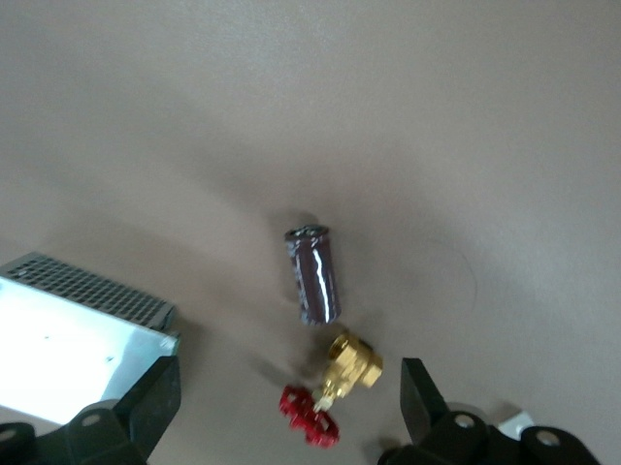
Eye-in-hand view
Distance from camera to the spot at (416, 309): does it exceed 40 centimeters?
no

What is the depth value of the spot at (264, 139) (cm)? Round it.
24 centimeters

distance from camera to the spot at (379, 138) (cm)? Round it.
24 centimeters

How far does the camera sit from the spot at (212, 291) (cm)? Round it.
27 centimeters

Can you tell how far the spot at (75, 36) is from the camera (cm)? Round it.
22 centimeters

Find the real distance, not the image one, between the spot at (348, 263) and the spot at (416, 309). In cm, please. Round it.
6 centimeters

